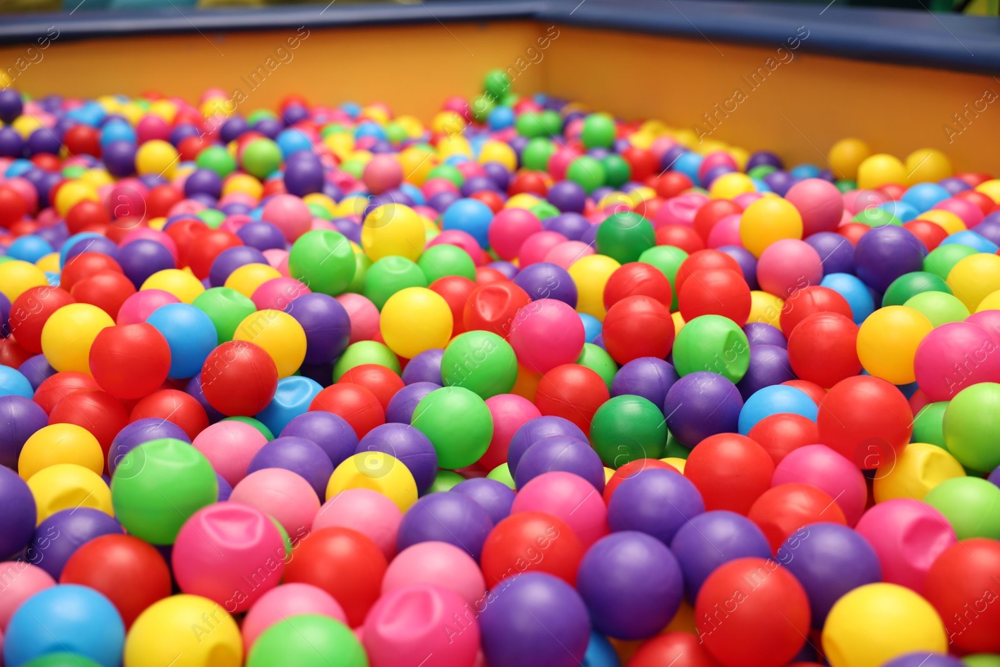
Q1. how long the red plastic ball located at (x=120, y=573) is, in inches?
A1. 2.6 inches

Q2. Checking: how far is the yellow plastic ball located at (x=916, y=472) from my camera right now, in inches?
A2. 34.3 inches

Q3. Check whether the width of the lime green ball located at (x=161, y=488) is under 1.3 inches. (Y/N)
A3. N

